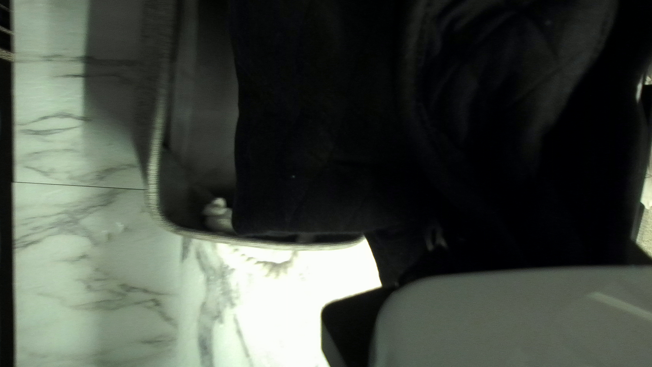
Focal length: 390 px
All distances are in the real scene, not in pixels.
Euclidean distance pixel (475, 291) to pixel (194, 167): 356 mm
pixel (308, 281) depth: 471 mm
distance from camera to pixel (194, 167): 389 mm
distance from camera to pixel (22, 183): 375 mm
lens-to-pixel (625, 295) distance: 71 mm
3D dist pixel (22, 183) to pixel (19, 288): 107 mm
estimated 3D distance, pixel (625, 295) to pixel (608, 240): 25 mm
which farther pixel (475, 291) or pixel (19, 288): pixel (19, 288)
